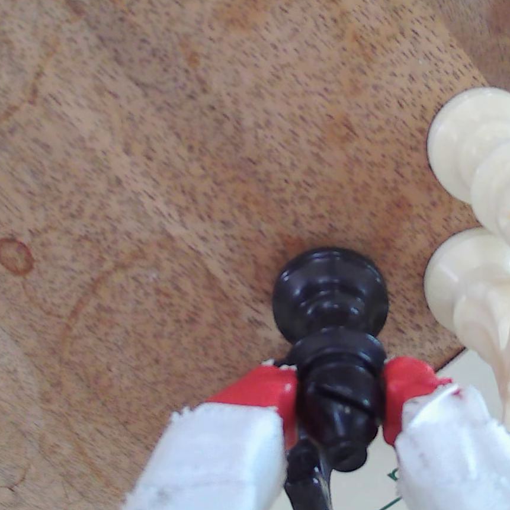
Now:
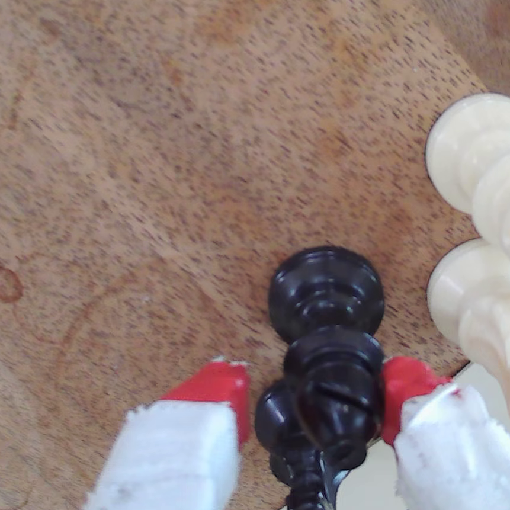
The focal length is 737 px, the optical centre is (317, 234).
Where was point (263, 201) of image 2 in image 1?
[271, 183]
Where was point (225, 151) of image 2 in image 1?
[236, 133]
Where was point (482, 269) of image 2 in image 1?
[478, 257]
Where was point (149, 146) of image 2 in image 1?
[164, 125]
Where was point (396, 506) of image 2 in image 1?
[387, 493]
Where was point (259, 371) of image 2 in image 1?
[259, 351]
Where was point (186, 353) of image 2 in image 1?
[189, 331]
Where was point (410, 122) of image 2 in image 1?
[414, 112]
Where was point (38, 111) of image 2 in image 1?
[58, 87]
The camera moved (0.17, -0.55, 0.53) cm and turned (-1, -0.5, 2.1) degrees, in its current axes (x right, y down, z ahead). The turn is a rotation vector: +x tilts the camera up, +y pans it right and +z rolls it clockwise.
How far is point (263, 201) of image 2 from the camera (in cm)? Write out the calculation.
Same point in image 1: (271, 183)
Lens distortion: small
Corrected for the turn = (271, 183) rotated by (1, 0.5, -2.1) degrees = (275, 172)
Shift in y = 172 - 201 = -29 px
Pixels from centre = 172 - 234 = -62 px
Depth = (focal length * move down - pixels from centre * move ahead) / shift = (737 * (-0.55) - (-62) * 0.53) / (-29) = (-405.35 - (-32.86)) / (-29) = -372.49 / (-29) = 12.8 cm
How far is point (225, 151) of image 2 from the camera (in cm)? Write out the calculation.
Same point in image 1: (236, 133)
Lens distortion: small
Corrected for the turn = (236, 133) rotated by (1, 0.5, -2.1) degrees = (238, 123)
Shift in y = 123 - 151 = -28 px
Pixels from centre = 123 - 234 = -111 px
Depth = (focal length * move down - pixels from centre * move ahead) / shift = (737 * (-0.55) - (-111) * 0.53) / (-28) = (-405.35 - (-58.83)) / (-28) = -346.52 / (-28) = 12.4 cm
